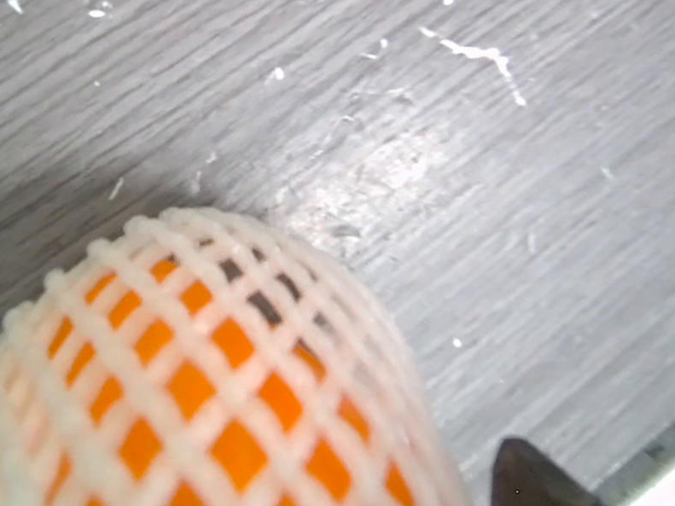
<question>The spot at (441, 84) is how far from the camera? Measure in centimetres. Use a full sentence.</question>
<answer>The spot at (441, 84) sits 13.8 cm from the camera.</answer>
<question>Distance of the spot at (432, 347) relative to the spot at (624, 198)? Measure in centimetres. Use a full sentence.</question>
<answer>The straight-line distance between the spot at (624, 198) and the spot at (432, 347) is 6.2 cm.</answer>
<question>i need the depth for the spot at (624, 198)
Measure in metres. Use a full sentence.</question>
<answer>The spot at (624, 198) lies at roughly 0.168 m from the camera.</answer>
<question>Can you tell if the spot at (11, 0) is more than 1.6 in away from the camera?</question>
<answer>Yep</answer>
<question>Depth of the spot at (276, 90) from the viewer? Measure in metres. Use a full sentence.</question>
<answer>The spot at (276, 90) lies at roughly 0.121 m from the camera.</answer>
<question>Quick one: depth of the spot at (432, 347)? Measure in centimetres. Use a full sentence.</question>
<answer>The estimated depth of the spot at (432, 347) from the camera is 15.3 cm.</answer>
